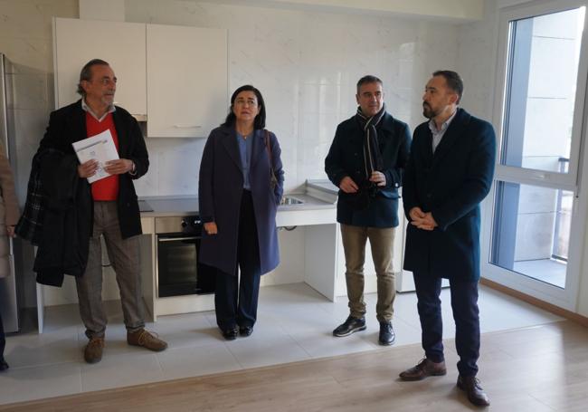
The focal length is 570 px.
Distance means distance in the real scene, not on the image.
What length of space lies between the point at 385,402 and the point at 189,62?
2399 mm

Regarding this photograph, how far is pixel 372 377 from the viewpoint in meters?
2.98

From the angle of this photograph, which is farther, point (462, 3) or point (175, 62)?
point (462, 3)

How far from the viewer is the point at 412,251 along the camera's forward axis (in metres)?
2.86

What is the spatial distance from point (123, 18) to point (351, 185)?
6.14 ft

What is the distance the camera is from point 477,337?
2734 millimetres

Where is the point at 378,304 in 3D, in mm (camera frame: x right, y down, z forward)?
(515, 600, 3471)

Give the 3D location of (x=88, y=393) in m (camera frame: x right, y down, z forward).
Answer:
(-0.99, 0.90, 2.73)

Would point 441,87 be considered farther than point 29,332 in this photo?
No

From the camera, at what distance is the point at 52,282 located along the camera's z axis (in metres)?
2.99

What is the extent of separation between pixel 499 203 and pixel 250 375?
271 centimetres

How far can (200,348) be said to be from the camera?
3314mm

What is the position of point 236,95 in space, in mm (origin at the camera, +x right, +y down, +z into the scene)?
(-331, -637, 3289)

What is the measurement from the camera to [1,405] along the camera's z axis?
2605mm

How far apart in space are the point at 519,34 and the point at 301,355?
3.02 m

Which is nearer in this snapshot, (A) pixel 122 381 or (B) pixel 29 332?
(A) pixel 122 381

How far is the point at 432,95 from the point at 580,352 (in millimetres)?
1864

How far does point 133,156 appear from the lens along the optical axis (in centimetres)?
315

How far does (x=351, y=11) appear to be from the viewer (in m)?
4.32

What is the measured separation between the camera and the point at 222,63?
149 inches

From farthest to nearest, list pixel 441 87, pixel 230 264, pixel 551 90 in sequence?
pixel 551 90 > pixel 230 264 > pixel 441 87

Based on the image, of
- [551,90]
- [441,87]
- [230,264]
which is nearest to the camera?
[441,87]

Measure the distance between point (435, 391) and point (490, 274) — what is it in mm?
2139
